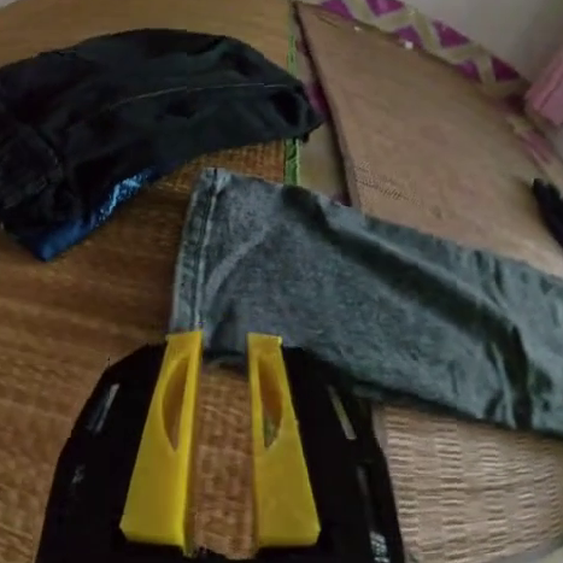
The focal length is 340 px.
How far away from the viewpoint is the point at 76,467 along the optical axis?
6.0 centimetres

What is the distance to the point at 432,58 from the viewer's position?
1.461 metres

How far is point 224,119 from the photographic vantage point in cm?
31.0

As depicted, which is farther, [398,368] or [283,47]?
[283,47]

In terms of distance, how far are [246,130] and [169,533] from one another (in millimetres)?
345

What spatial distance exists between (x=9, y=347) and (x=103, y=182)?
5.59 inches

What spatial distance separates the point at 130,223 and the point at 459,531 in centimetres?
39.0

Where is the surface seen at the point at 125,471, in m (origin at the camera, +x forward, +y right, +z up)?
(0.062, -0.034, -0.042)

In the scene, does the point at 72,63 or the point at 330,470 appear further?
the point at 72,63

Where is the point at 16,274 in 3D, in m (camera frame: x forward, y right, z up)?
(0.212, -0.202, 0.012)

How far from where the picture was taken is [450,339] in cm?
33.6

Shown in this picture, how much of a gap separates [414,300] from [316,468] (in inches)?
11.88

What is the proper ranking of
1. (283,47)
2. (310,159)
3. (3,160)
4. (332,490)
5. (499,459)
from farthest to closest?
(283,47), (310,159), (499,459), (3,160), (332,490)

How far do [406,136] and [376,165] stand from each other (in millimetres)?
196

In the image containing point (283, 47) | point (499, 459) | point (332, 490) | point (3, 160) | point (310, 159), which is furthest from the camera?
point (283, 47)

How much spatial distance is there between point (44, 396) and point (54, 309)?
65 mm

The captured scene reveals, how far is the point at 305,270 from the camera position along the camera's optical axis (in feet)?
0.994

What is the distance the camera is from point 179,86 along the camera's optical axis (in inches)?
10.84

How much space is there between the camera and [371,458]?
74 mm

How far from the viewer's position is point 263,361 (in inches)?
4.19

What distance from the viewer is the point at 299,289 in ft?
0.947

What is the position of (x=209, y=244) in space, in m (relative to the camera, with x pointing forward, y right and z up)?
(0.273, -0.058, 0.031)

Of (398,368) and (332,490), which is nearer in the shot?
(332,490)
